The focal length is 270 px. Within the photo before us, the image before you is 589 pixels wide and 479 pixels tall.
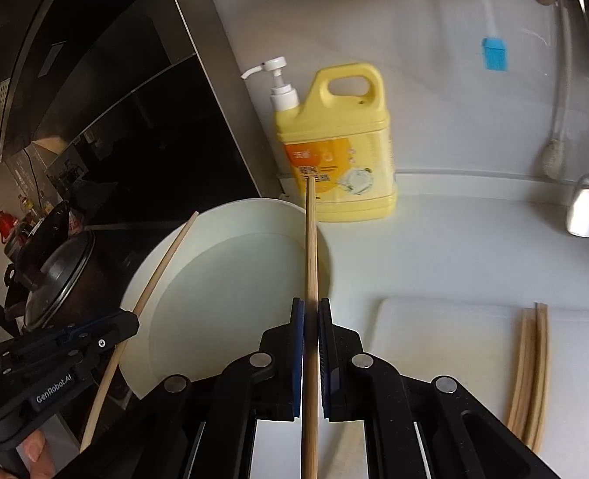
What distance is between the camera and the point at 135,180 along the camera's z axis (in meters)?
0.487

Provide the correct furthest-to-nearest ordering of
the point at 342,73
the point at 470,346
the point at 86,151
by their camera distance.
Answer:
the point at 86,151 → the point at 342,73 → the point at 470,346

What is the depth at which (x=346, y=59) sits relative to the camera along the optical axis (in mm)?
293

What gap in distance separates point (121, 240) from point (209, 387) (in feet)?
2.312

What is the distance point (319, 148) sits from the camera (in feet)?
1.013

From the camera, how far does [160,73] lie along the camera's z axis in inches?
11.47

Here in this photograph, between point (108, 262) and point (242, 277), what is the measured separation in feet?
0.722

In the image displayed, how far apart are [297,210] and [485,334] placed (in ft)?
0.825

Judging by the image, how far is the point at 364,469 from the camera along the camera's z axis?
16.2 cm

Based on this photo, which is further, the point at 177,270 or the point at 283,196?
the point at 283,196

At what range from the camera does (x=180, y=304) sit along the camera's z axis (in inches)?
13.65

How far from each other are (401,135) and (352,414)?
1.228 feet

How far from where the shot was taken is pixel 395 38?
0.818ft

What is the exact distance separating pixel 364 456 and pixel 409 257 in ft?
0.781

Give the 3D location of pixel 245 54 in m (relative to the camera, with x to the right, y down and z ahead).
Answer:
(-0.075, -0.272, 0.323)

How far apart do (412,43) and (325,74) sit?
12.7cm

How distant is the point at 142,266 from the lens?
34.6 centimetres

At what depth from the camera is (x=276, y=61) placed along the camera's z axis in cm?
25.5

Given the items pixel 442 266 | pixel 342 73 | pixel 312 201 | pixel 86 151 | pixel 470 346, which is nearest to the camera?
pixel 312 201

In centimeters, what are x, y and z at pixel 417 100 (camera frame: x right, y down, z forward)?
(16.3, -18.9, 30.0)

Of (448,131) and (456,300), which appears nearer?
(456,300)

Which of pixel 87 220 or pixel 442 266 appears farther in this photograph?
pixel 87 220

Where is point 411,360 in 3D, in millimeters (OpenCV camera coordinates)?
(111, 115, 221)
